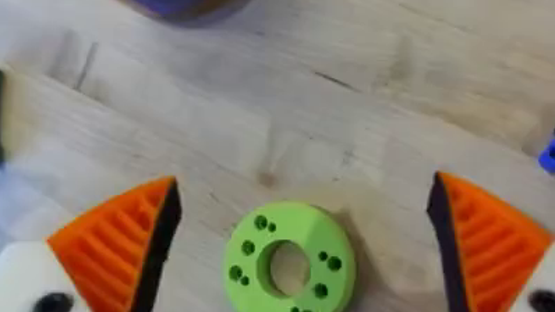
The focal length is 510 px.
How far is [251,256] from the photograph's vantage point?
34.1 centimetres

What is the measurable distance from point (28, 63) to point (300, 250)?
0.32 meters

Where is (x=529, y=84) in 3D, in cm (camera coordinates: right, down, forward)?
(15.9, -4.5, 31.9)

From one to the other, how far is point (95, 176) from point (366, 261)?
235 millimetres

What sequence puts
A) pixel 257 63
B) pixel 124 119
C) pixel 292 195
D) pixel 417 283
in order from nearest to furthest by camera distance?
pixel 417 283
pixel 292 195
pixel 257 63
pixel 124 119

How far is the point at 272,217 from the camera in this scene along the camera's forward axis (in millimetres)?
342

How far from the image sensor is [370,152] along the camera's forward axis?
347 mm

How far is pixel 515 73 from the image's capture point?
0.32 metres

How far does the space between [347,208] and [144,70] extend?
0.690ft

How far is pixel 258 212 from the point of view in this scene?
34.7cm

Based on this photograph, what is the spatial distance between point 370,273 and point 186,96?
0.655ft

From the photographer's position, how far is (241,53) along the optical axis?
1.313ft

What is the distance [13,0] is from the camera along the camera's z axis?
1.658ft

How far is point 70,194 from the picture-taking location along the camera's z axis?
432 mm

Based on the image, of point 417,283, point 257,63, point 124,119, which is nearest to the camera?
point 417,283

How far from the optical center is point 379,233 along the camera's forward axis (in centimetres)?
33.4

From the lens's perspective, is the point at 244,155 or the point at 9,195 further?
the point at 9,195

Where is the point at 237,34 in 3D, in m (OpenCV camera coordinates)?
(-0.031, -0.096, 0.406)

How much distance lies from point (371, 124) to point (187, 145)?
0.14 m

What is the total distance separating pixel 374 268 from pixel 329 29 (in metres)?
0.17

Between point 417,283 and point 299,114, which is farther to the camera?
point 299,114

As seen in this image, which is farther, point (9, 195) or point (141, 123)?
point (9, 195)

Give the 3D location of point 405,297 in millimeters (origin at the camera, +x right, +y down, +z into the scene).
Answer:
(81, 90, 320)
